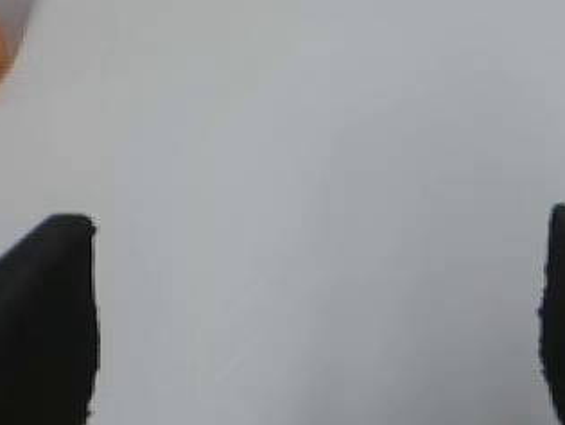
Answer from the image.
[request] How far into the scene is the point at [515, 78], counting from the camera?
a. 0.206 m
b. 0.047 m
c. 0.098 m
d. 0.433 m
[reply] d
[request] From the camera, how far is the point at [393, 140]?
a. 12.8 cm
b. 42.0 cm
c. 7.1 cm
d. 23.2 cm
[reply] b
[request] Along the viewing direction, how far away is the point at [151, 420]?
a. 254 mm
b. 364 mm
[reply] b
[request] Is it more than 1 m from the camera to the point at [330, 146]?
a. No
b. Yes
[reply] a
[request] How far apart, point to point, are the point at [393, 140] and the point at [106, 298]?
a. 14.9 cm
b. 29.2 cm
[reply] a
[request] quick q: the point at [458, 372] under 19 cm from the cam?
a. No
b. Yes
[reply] a
